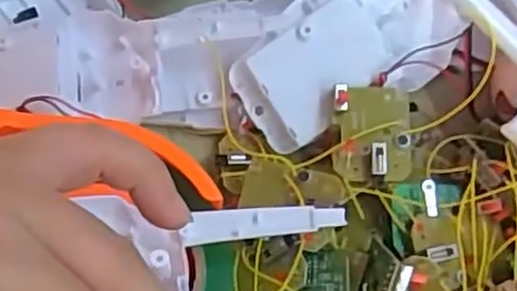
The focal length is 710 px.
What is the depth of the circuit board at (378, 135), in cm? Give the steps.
Opposite edges: (373, 86), (373, 184)
Real size ≈ 4.3 cm
Apparent size = 184 − 86 = 98 px
Distance from the camera = focal length × real size / apparent size = 710 × 4.3 / 98 = 31.2 cm
